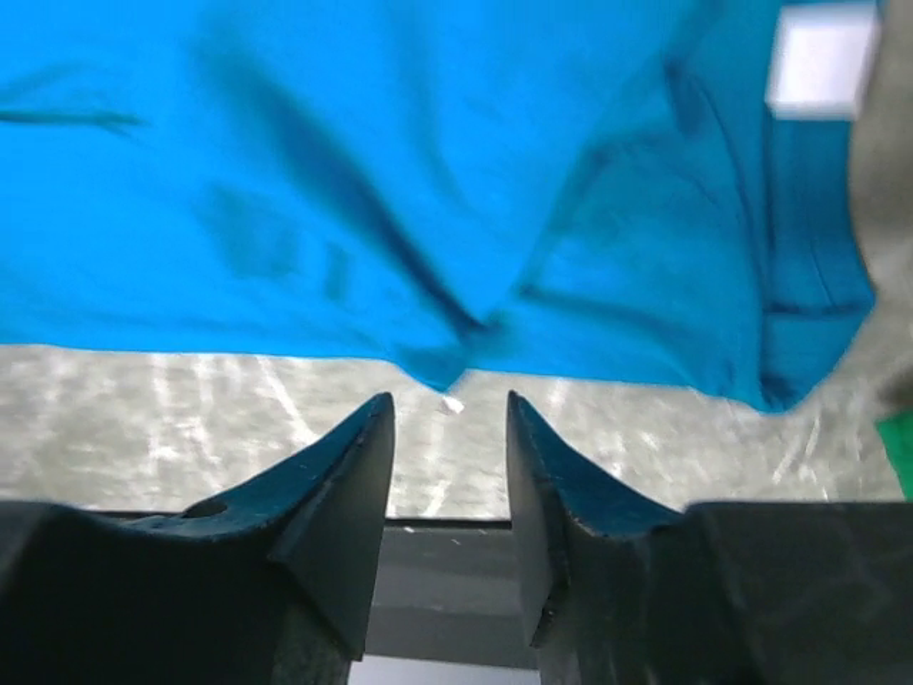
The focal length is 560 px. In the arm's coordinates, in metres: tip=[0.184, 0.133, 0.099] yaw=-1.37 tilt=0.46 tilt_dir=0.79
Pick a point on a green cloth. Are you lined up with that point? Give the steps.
Green cloth: at (892, 428)
Spot straight below the gripper: (512, 291)
Offset right in the picture ≈ 0.139 m
Offset up in the picture ≈ -0.033 m
Picture right, in the arm's axes = (cos(yaw), sin(yaw)) = (cos(-1.37), sin(-1.37)) = (0.199, -0.980)
Picture up, in the arm's axes = (-sin(yaw), cos(yaw)) = (0.980, 0.199)
Move = offset right × picture right + offset up × picture up = 0.139 × (0.199, -0.980) + (-0.033) × (0.980, 0.199) = (-0.005, -0.143) m
Goal = tip + move = (0.184, 0.133) + (-0.005, -0.143) = (0.179, -0.010) m
Length of the move = √((-0.005)² + (-0.143)²) = 0.143 m
Lined up (within 0.02 m)? 0.143 ≥ 0.02, so no
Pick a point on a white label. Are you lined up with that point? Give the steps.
White label: at (825, 43)
Spot straight below the gripper: (512, 291)
Offset right in the picture ≈ 0.088 m
Offset up in the picture ≈ 0.086 m
Picture right, in the arm's axes = (cos(yaw), sin(yaw)) = (cos(-1.37), sin(-1.37)) = (0.199, -0.980)
Picture up, in the arm's axes = (-sin(yaw), cos(yaw)) = (0.980, 0.199)
Move = offset right × picture right + offset up × picture up = 0.088 × (0.199, -0.980) + 0.086 × (0.980, 0.199) = (0.102, -0.069) m
Goal = tip + move = (0.184, 0.133) + (0.102, -0.069) = (0.286, 0.064) m
Length of the move = √(0.102² + (-0.069)²) = 0.123 m
Lined up (within 0.02 m)? 0.123 ≥ 0.02, so no
